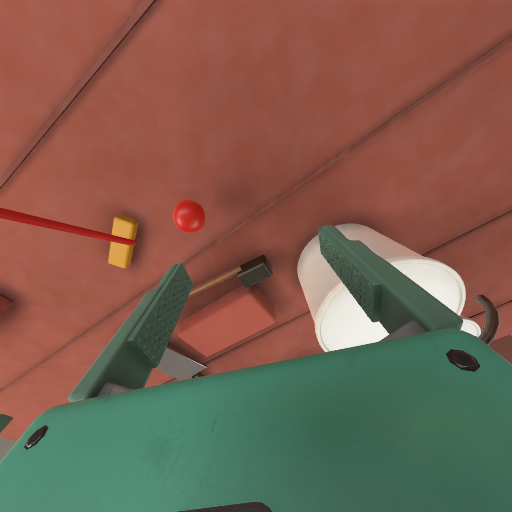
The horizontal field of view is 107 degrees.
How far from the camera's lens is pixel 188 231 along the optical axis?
11.21 inches

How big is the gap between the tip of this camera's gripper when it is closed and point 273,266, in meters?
0.29

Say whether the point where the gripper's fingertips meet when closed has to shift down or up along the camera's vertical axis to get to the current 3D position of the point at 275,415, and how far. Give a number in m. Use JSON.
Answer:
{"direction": "down", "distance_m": 0.029}

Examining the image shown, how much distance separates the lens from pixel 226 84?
278 millimetres

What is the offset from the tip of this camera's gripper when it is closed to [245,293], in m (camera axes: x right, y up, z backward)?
(-0.019, -0.080, -0.263)

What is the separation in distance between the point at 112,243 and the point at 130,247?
31 mm

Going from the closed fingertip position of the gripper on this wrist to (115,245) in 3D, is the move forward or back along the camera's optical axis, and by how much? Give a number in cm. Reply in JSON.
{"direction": "forward", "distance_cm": 22.2}

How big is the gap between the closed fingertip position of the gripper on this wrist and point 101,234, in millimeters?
233

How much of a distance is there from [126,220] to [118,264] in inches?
3.99

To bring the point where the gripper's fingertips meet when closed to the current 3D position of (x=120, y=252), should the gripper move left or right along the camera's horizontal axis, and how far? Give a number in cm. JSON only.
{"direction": "left", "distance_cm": 26.6}

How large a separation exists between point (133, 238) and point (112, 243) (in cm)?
3.8

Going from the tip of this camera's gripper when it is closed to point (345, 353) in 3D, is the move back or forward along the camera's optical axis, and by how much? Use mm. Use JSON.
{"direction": "back", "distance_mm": 103}

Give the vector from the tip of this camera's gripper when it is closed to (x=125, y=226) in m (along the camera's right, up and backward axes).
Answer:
(-0.239, 0.056, -0.204)

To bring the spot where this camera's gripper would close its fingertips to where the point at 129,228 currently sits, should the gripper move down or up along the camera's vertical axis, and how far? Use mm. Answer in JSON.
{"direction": "up", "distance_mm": 53}

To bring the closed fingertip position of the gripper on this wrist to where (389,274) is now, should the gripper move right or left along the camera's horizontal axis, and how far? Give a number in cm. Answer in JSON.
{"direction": "right", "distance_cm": 5.8}

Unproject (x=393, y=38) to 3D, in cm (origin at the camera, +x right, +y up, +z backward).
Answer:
(19.0, 30.1, -26.1)

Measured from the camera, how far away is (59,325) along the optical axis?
0.49 m

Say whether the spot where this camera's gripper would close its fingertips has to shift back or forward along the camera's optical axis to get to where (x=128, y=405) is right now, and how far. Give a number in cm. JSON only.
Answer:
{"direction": "back", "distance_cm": 10.1}

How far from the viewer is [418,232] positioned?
1.329 ft

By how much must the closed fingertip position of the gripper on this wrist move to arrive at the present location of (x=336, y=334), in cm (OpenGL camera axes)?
(13.0, -12.1, -15.0)
